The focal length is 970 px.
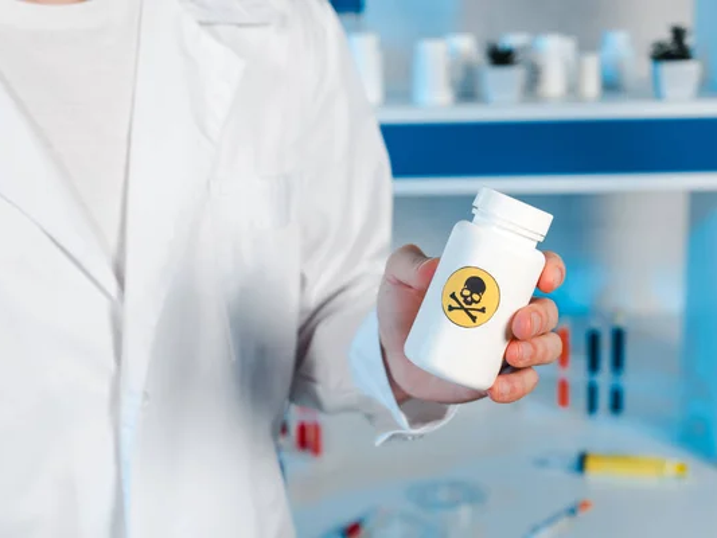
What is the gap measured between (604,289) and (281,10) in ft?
4.48

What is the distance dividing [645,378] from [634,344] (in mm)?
111

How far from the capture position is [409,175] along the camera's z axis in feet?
5.97

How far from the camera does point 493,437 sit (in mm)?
1851

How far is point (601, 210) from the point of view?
215cm

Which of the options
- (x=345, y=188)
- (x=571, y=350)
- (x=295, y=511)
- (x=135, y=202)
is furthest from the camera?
(x=571, y=350)

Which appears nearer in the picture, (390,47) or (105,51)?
(105,51)

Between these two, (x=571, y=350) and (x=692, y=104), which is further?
(x=571, y=350)

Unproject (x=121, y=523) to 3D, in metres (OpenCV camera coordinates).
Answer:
(-0.22, 0.23, 0.89)

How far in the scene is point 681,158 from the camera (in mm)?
1751

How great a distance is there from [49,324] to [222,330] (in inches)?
6.9

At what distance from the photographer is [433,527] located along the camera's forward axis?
1.55 metres

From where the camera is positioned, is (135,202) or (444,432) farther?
(444,432)

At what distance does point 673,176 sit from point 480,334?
121cm

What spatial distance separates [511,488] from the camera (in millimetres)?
1661

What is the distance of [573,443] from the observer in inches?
71.6

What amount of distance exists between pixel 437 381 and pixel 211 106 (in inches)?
13.8

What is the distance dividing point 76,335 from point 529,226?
0.41 meters

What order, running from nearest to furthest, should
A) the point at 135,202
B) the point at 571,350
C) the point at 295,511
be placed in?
the point at 135,202 → the point at 295,511 → the point at 571,350

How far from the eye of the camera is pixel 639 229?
215cm

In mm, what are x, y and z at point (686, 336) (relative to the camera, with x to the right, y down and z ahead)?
(718, 149, 2128)

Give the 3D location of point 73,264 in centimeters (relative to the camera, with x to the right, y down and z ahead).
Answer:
(-25, 0, 85)

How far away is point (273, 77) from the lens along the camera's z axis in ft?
3.23
